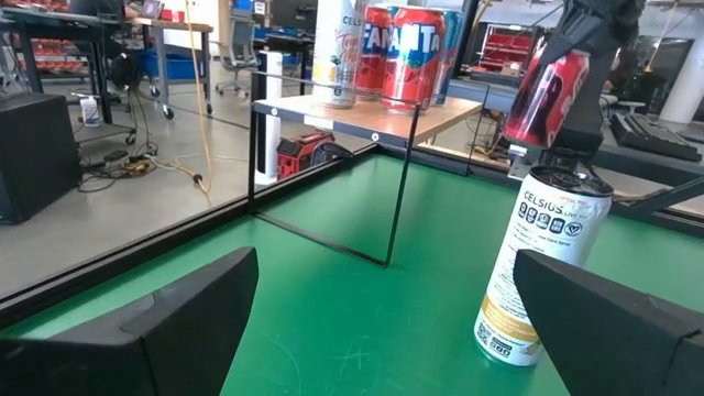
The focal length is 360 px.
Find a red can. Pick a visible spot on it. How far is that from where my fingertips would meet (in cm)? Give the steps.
Where the fingertips would meet: pixel (388, 263), depth ≈ 11.0 cm
Red can: pixel (551, 86), depth ≈ 42.2 cm
Forward = object depth - fingertip depth = 42.2 - 11.0 = 31.2 cm
Right of the fingertips ≈ 22.5 cm
Down from the fingertips ≈ -15.7 cm
Straight-line distance = sqrt(forward^2 + right^2 + down^2) = sqrt(31.2^2 + 22.5^2 + (-15.7)^2) = 41.5 cm
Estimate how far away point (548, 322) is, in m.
0.092
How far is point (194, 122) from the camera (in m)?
3.881
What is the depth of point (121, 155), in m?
2.807
